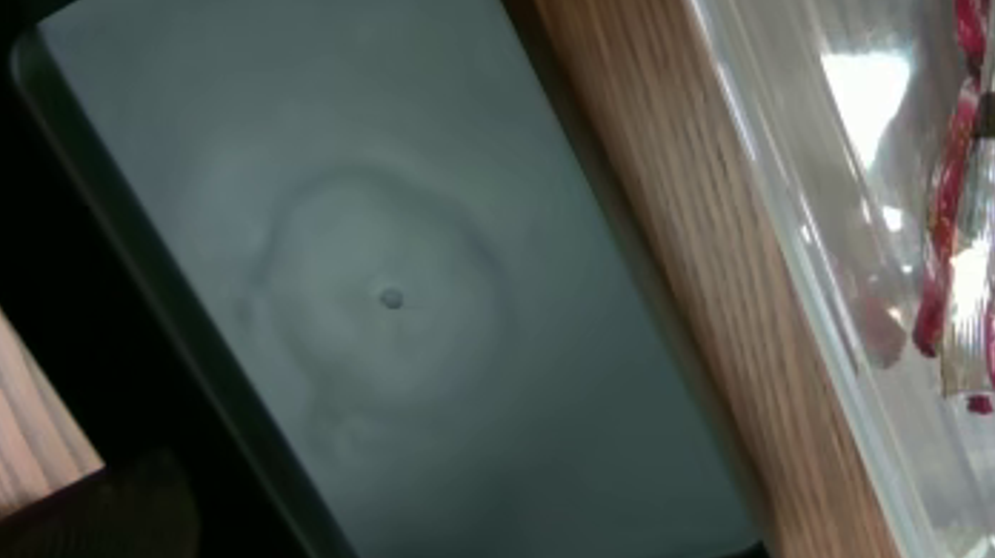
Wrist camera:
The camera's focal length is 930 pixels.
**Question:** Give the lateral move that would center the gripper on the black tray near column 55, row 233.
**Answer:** 18.6 cm to the left

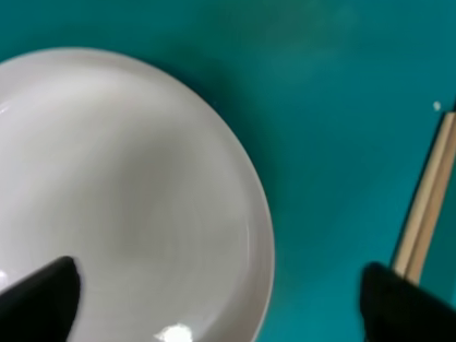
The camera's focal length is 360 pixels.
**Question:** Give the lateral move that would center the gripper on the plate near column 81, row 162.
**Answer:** 7.3 cm to the left

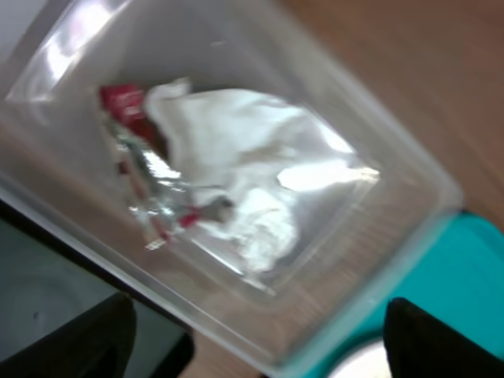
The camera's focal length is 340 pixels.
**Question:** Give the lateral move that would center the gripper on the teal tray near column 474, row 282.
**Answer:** 22.4 cm to the right

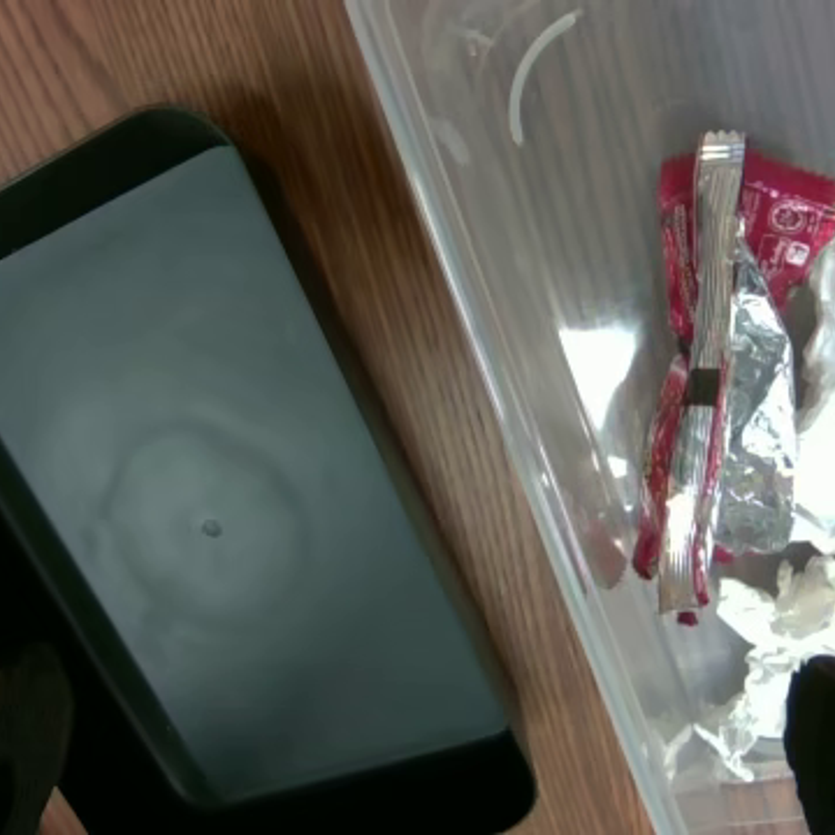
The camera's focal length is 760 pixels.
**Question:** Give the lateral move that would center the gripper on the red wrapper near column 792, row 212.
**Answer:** 9.6 cm to the right

